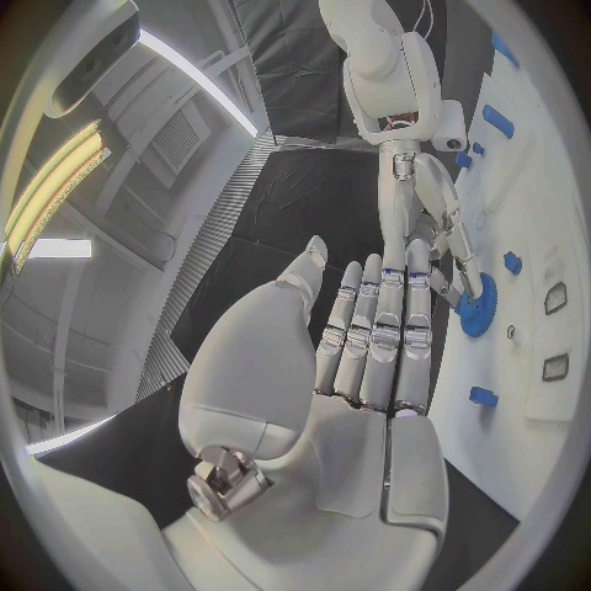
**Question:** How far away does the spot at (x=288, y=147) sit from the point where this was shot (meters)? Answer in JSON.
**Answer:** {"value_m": 1.220}

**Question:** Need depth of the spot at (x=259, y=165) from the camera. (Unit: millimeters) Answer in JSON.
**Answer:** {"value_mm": 1350}

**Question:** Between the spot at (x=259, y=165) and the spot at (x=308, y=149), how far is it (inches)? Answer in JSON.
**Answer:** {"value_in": 19.9}

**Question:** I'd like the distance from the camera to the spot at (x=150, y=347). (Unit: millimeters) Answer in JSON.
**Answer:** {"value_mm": 1226}

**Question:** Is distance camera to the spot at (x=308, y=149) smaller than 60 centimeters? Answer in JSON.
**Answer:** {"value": false}

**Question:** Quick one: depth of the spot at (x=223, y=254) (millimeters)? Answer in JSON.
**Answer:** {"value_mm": 1092}

